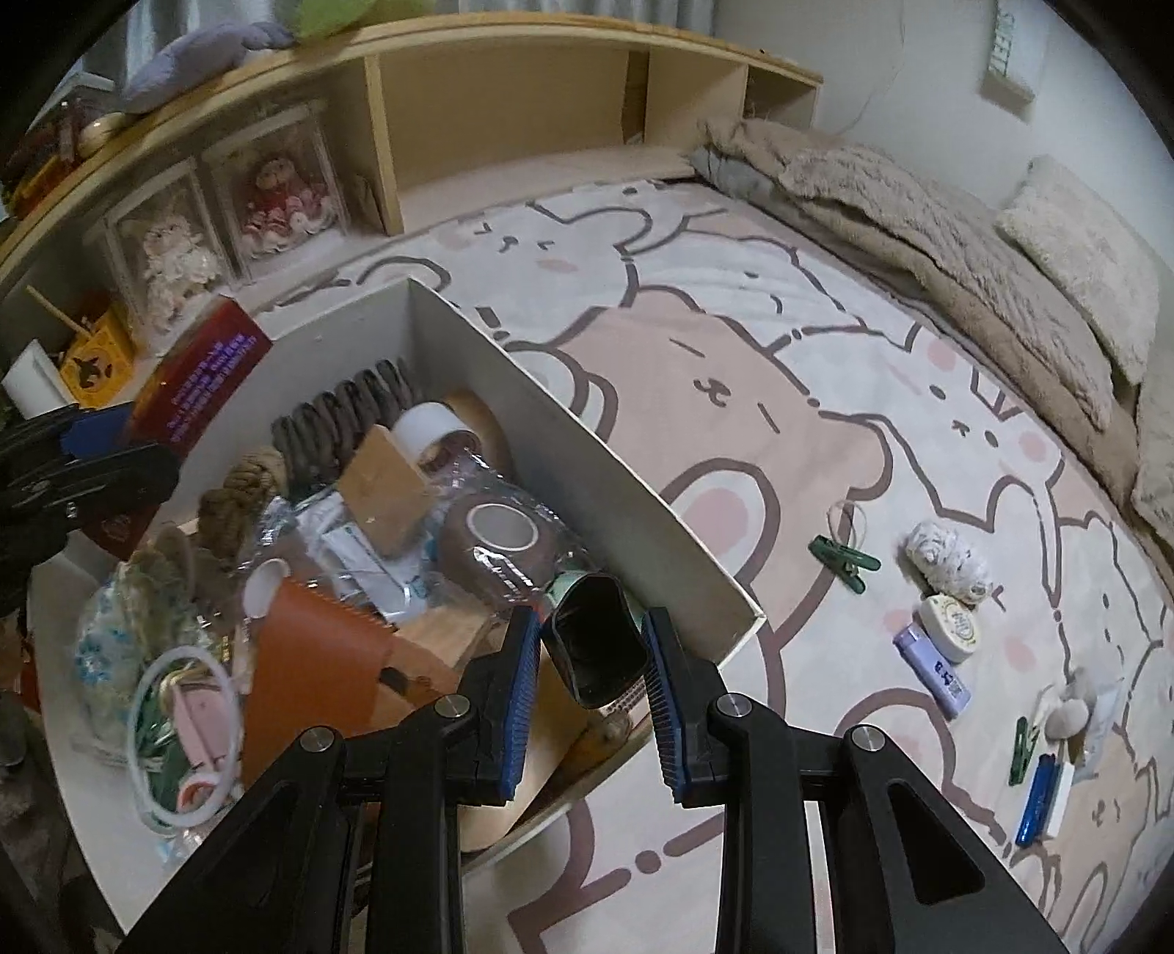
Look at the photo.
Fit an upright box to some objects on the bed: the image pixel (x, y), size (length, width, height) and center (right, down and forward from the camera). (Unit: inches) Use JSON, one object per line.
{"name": "purple tube", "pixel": [939, 676], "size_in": [3.1, 1.0, 1.2], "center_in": [9.1, 5.1, 8.8]}
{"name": "green clothespin", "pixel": [846, 562], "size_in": [2.1, 0.6, 1.2], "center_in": [6.9, 2.2, 10.6]}

